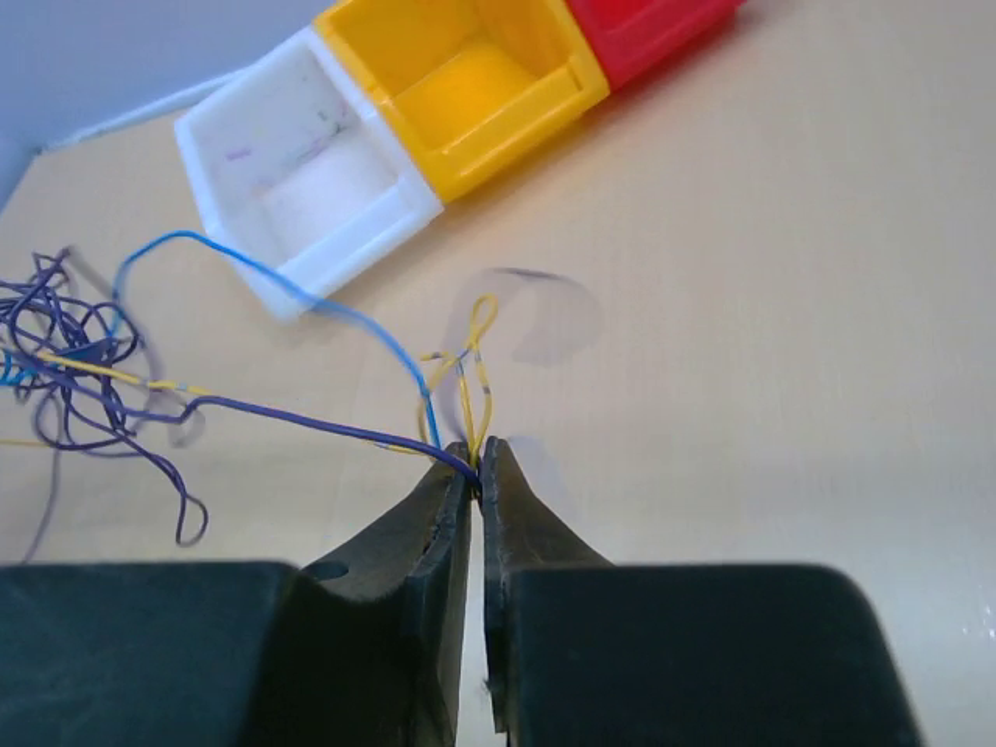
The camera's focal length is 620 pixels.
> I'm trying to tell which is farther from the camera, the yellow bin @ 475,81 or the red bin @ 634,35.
The farther one is the yellow bin.
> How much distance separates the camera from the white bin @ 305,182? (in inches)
Roughly 19 in.
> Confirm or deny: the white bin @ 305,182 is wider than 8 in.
no
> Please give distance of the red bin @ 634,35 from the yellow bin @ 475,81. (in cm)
Just about 14 cm.
